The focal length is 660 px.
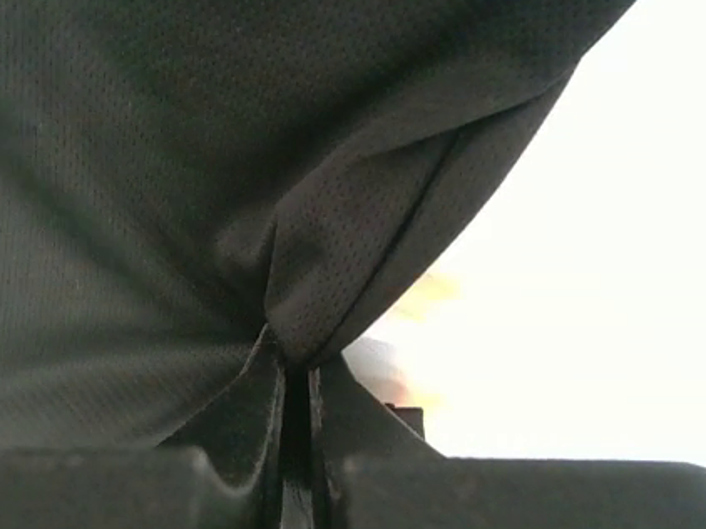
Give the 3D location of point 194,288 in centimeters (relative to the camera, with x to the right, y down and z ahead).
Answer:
(-3.4, 0.5, 14.1)

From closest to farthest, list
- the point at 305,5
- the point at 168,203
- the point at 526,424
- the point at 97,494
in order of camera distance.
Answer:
the point at 97,494 → the point at 305,5 → the point at 168,203 → the point at 526,424

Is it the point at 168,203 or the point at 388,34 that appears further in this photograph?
the point at 168,203

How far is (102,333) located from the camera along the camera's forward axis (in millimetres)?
147

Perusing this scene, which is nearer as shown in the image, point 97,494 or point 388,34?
point 97,494

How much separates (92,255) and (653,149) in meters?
0.115

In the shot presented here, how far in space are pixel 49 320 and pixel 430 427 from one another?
9.8 centimetres

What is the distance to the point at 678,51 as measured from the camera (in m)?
0.114

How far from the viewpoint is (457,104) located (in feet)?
0.369

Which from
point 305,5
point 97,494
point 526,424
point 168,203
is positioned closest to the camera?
point 97,494

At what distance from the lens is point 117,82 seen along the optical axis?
0.122 metres

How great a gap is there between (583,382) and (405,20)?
96 millimetres

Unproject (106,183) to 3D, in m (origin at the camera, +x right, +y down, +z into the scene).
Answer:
(-0.051, -0.017, 0.132)

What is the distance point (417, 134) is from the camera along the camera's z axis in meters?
0.115

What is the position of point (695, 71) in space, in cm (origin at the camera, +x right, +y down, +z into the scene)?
(5.8, -3.3, 11.5)

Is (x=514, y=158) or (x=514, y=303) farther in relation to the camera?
(x=514, y=303)

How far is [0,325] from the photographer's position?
0.490ft

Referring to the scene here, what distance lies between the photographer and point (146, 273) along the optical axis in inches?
5.53

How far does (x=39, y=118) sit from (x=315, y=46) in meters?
0.058

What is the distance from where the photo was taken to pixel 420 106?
114mm

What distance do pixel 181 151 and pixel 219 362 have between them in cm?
4.7

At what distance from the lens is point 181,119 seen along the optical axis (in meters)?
0.124
